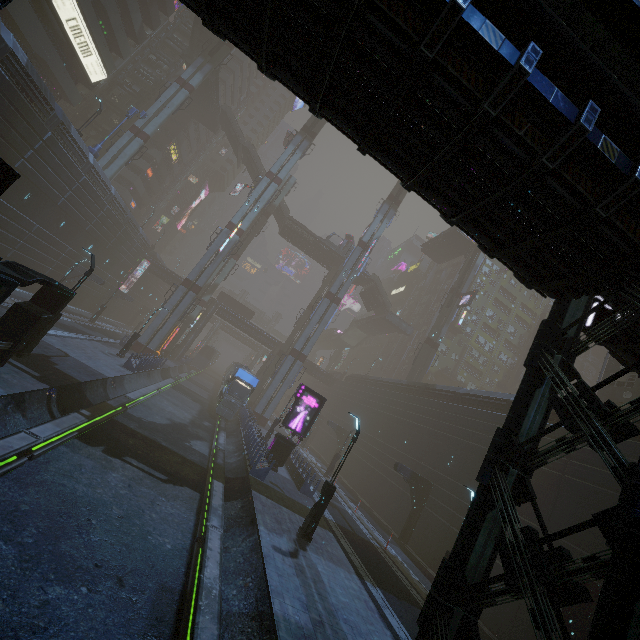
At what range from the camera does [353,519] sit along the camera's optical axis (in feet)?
73.3

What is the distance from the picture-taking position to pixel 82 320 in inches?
1389

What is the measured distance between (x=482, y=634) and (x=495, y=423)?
12.6 metres

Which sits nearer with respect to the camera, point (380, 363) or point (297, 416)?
point (297, 416)

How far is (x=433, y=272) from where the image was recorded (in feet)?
260

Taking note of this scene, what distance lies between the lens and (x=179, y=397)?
32.9m

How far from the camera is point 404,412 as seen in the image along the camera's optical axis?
35.2m

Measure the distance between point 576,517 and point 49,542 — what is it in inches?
881

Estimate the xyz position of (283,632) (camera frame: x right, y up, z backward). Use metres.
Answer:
(-0.89, -7.63, -7.82)

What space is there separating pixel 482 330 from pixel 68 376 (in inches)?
2598

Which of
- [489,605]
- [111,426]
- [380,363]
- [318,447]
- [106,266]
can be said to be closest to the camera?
[489,605]

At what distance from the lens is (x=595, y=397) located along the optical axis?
6047 mm

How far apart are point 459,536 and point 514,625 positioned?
16.1m

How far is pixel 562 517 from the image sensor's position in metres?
17.2

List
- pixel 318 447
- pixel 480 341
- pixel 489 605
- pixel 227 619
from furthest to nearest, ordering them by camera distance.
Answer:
pixel 480 341, pixel 318 447, pixel 227 619, pixel 489 605

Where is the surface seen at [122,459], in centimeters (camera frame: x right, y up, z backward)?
(-850, -600, -1377)

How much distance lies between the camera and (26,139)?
22453mm

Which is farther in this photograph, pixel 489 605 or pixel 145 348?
pixel 145 348

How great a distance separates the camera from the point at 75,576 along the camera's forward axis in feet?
24.1

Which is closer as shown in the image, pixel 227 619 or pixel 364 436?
pixel 227 619

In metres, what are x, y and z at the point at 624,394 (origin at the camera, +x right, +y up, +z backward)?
(25.72, -6.29, -27.03)

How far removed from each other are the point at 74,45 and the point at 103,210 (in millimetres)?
17131

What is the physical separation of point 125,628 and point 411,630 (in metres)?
10.2
